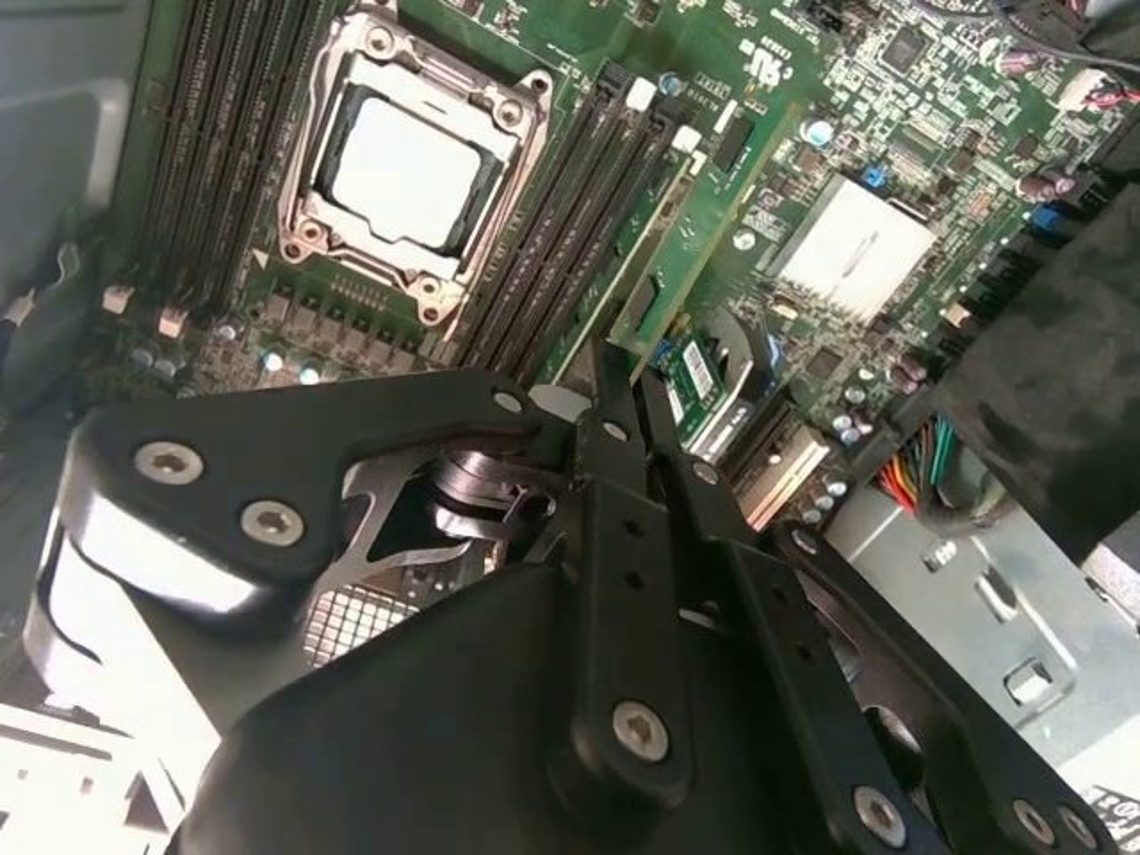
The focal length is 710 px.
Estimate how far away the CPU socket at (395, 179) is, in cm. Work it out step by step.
True size ≈ 8.3 cm
Edge pixels: (354, 270), (451, 58)
Size in the image = √((451 - 354)² + (270 - 58)²) = 233 px
Distance = focal length × true size / size in the image = 710 × 8.3 / 233 = 25.3 cm
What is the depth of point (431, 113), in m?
0.236
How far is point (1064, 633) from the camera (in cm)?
22.0
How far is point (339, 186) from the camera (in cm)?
24.6
